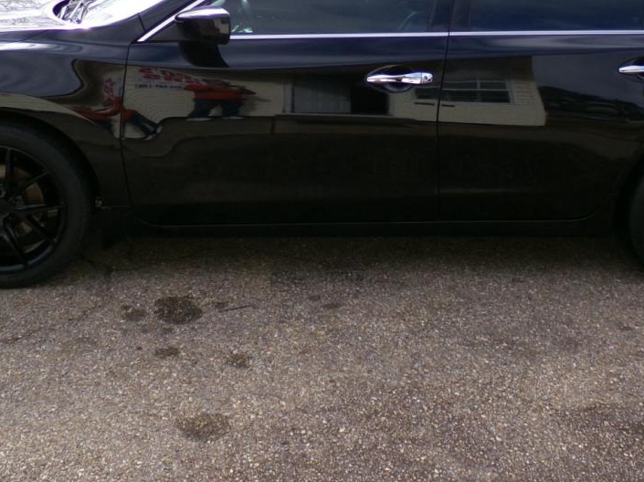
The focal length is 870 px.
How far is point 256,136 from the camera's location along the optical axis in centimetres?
365

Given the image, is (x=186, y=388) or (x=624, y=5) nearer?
(x=186, y=388)

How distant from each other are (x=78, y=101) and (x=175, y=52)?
449mm

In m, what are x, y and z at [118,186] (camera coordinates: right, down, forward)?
(-0.86, -0.23, 3.69)

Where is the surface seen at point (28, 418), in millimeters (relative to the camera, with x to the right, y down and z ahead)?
(-963, 579, 2933)

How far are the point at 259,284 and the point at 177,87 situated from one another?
0.96m

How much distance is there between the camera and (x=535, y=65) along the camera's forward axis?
12.2ft

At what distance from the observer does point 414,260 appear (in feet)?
14.0

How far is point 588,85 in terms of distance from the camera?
374cm

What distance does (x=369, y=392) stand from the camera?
314 cm

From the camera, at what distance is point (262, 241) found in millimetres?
4419

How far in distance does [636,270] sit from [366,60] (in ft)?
5.70

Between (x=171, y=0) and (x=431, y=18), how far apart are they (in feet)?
3.69

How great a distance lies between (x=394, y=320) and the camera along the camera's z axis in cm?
365

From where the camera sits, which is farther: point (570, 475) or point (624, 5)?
point (624, 5)

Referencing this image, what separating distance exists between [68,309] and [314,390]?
46.1 inches

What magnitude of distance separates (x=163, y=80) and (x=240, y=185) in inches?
21.5

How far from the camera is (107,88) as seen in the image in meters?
3.57

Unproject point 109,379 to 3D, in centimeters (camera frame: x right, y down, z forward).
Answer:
(-76, 49, 318)

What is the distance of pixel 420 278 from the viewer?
4.05 m

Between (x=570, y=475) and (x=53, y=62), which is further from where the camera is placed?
(x=53, y=62)
